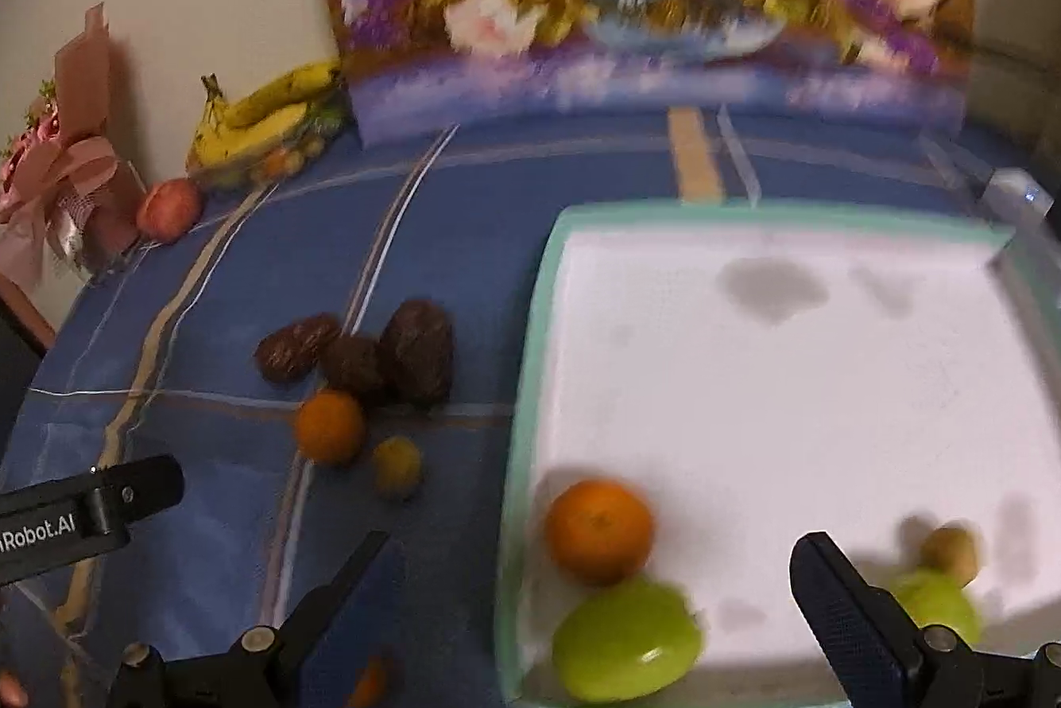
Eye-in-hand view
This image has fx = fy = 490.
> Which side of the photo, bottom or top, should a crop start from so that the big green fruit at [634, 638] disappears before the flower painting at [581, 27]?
Bottom
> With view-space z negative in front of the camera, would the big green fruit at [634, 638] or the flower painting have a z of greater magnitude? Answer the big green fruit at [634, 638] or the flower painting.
The flower painting
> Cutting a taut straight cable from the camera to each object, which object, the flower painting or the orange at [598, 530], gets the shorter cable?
The orange
